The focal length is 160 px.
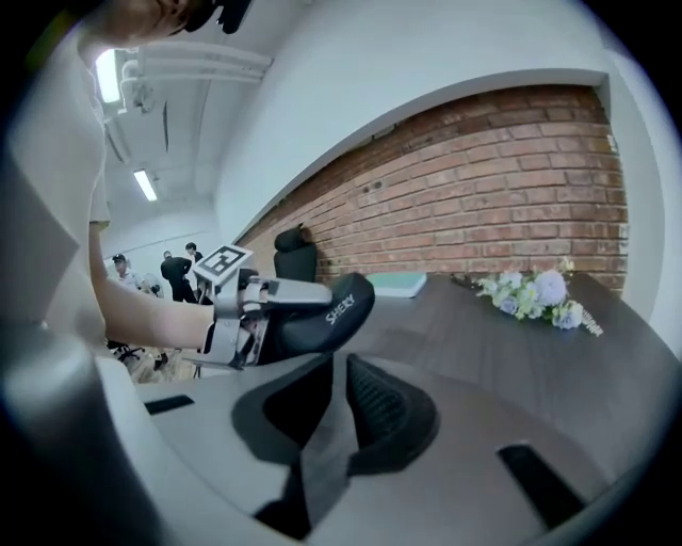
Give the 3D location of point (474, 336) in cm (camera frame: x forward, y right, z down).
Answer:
(24.2, 24.8, 11.7)

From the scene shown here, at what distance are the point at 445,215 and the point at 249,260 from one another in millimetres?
672

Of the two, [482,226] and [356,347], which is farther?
[482,226]

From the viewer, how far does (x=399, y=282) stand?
1.805 feet

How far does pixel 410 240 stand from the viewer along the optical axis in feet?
2.229

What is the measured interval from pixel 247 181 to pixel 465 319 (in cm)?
204.9

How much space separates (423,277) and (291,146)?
107.8 centimetres

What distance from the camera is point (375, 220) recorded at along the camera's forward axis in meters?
0.770

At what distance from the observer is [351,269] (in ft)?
3.174

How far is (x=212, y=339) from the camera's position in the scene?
0.140m

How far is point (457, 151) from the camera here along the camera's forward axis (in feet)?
1.441

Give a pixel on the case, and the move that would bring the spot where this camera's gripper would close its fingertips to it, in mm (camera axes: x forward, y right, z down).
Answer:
(326,310), offset (74, -12, -11)

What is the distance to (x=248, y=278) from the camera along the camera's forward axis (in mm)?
183

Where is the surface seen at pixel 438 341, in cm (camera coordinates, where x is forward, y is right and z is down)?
(26.4, 18.0, 12.8)

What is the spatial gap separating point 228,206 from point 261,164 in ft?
5.215

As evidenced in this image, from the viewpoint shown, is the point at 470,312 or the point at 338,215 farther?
the point at 338,215

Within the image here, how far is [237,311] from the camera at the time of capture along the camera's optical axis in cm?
15.4

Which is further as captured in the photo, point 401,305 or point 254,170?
point 254,170
